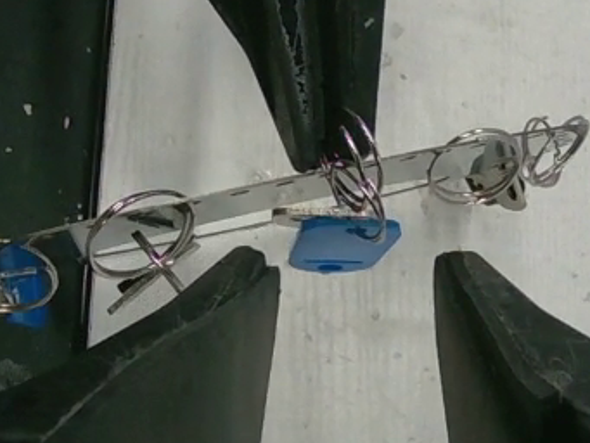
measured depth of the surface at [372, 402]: 0.29 m.
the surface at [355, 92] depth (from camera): 0.14 m.
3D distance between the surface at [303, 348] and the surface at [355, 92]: 0.17 m.
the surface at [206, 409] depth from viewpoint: 0.09 m.
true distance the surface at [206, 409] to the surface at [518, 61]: 0.27 m.
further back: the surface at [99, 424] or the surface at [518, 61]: The surface at [518, 61].
